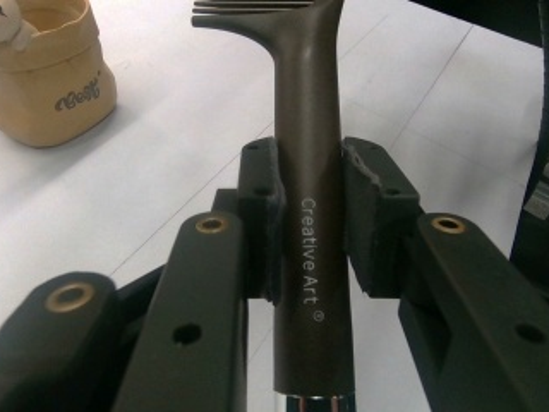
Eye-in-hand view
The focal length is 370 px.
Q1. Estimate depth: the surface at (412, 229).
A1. Close to 0.081 m.

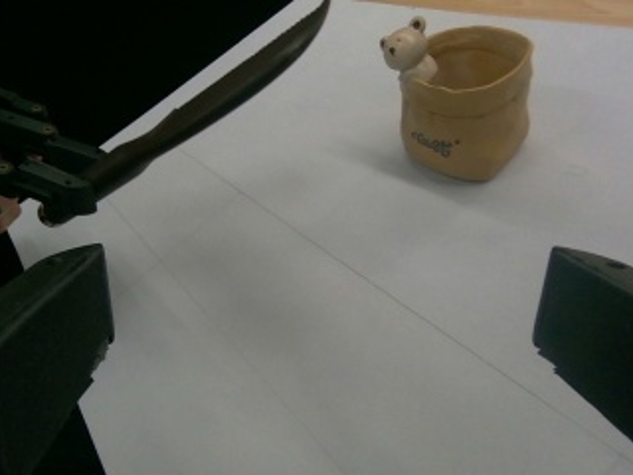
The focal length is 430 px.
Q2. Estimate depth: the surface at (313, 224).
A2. Close to 0.333 m.

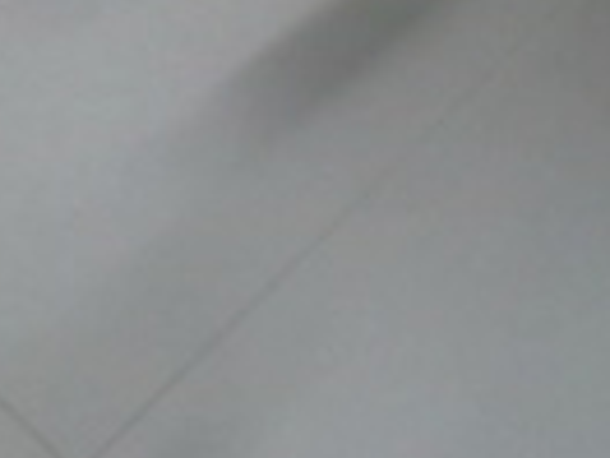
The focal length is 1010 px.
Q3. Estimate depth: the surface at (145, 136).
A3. Close to 0.218 m.

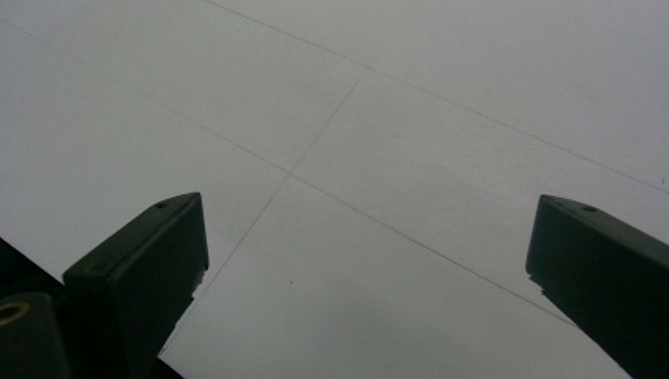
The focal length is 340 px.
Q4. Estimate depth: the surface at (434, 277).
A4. Close to 0.171 m.

